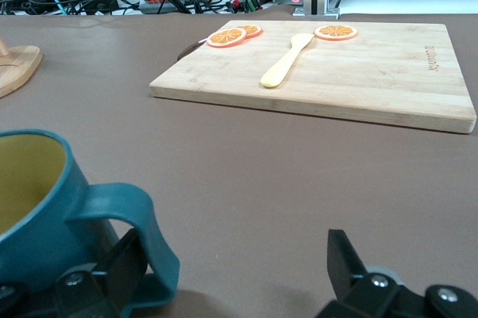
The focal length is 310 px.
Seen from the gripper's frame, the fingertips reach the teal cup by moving 6.1 centimetres left, 3.1 centimetres up and 5.2 centimetres back.
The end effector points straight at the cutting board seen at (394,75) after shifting 15.4 centimetres right and 10.6 centimetres up.
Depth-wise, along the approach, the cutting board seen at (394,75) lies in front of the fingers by 16.6 centimetres.
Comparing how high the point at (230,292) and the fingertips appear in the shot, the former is lower.
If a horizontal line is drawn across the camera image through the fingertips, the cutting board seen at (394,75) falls above it.
